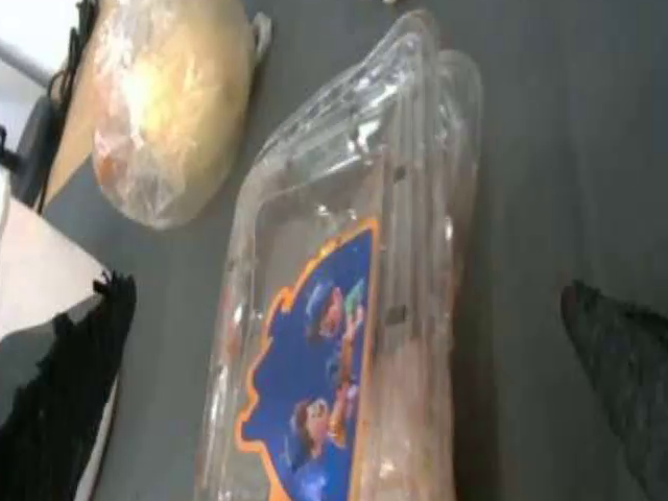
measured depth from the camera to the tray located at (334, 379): 13.9 centimetres
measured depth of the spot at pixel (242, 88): 28.1 centimetres
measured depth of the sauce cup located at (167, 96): 26.1 centimetres
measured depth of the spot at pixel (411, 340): 12.7 centimetres
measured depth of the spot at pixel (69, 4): 77.1 centimetres
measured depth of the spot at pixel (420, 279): 13.2 centimetres
